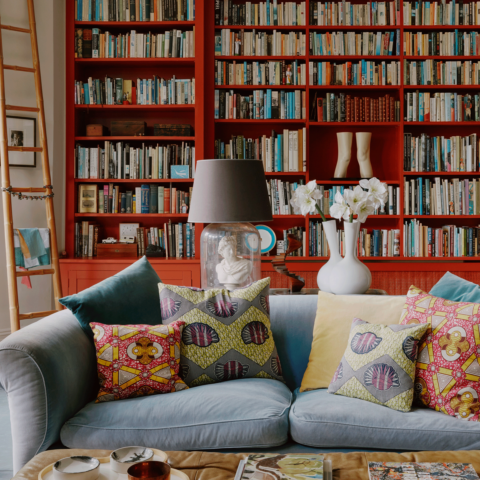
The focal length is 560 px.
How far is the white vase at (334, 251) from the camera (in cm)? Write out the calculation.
Opposite edges: (334, 219), (327, 292)
True size ≈ 34.4 cm
Size in the image = √((334 - 327)² + (292 - 219)²) = 73 px
Distance from the camera = focal length · true size / size in the image = 560 · 34.4 / 73 = 263.9 cm
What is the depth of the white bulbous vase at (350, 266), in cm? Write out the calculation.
Opposite edges: (350, 222), (350, 294)
True size ≈ 33.3 cm
Size in the image = 294 - 222 = 72 px
Distance from the camera = focal length · true size / size in the image = 560 · 33.3 / 72 = 259.0 cm
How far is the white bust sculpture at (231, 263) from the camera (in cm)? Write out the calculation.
Opposite edges: (232, 236), (232, 289)
True size ≈ 25.9 cm
Size in the image = 289 - 236 = 53 px
Distance from the camera = focal length · true size / size in the image = 560 · 25.9 / 53 = 273.7 cm
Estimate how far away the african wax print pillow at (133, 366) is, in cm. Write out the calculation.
Opposite edges: (90, 324), (185, 324)
True size ≈ 35.1 cm
Size in the image = 185 - 90 = 95 px
Distance from the camera = focal length · true size / size in the image = 560 · 35.1 / 95 = 206.9 cm
